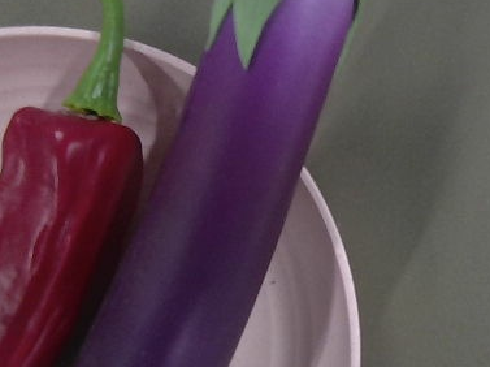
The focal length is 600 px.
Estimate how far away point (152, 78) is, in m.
0.195
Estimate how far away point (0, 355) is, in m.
0.166
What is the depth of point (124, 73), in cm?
19.7
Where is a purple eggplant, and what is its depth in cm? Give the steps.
Pixel: (156, 352)
Edge pixels: (165, 158), (286, 209)
Size in pixels = √((286 − 165)² + (209 − 158)²) = 131 px
Actual size ≈ 3.5 cm
Distance from the camera = focal length × actual size / size in pixels = 600 × 3.5 / 131 = 16.0 cm
